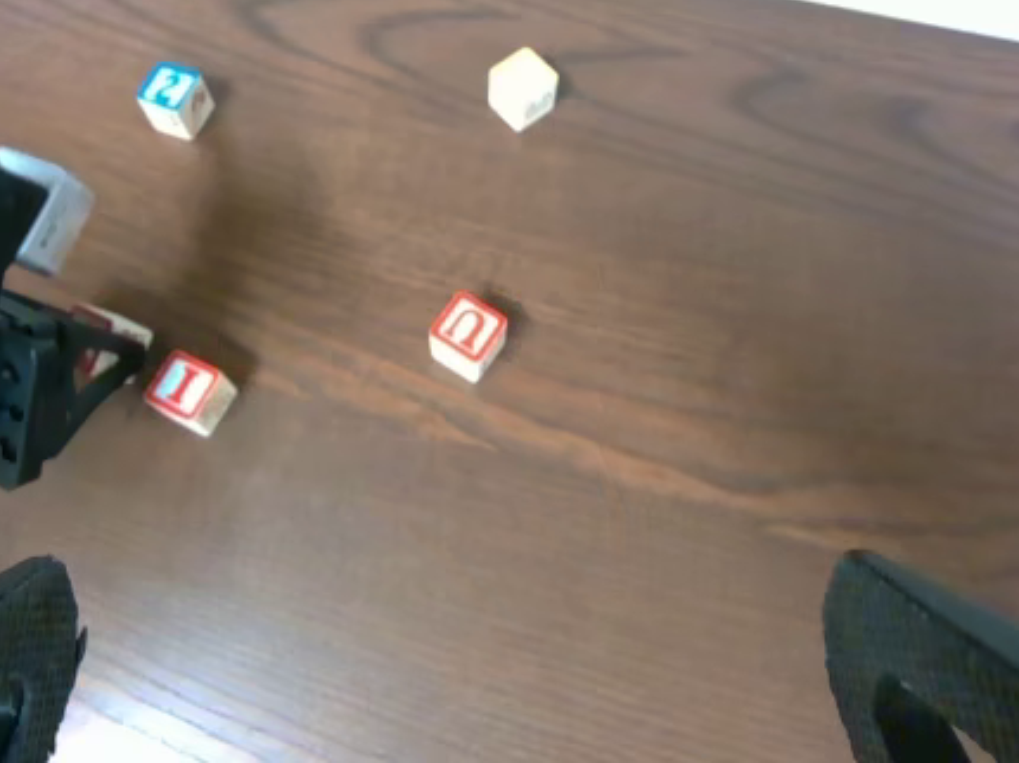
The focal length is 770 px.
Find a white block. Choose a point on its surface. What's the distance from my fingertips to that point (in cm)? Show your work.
Where the fingertips would meet: at (436, 614), depth ≈ 9.5 cm
White block: at (174, 91), depth ≈ 45.8 cm
Forward = object depth − fingertip depth = 45.8 − 9.5 = 36.3 cm
Right of the fingertips ≈ -15.8 cm
Down from the fingertips ≈ -17.9 cm
Distance = √(forward² + right² + down²) = √(36.3² + (-15.8)² + (-17.9)²) = 43.4 cm
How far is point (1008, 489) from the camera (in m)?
0.38
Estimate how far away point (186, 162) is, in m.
0.47
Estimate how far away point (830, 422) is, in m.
0.40
